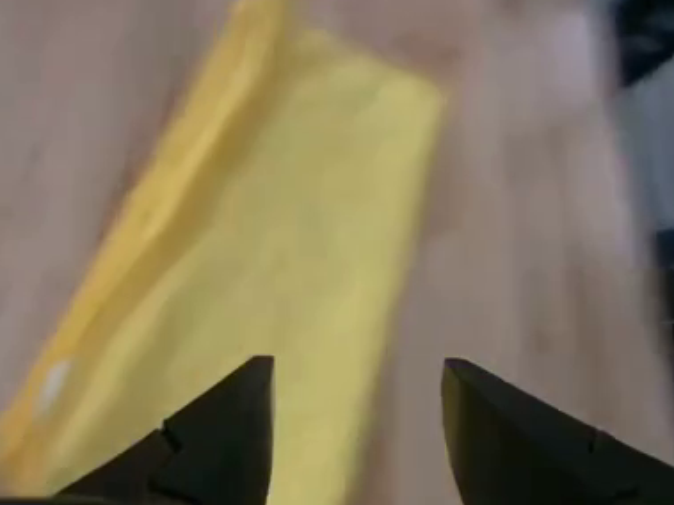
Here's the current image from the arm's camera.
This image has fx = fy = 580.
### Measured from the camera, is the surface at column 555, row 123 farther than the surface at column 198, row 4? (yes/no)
Yes.

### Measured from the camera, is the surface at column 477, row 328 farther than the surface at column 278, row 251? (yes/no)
Yes.

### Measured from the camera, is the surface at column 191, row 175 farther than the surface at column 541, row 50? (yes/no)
No.

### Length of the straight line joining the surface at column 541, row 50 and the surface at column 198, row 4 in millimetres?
298 mm.

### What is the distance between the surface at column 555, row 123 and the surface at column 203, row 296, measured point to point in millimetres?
326 mm.

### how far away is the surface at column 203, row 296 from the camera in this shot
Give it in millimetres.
256 mm.

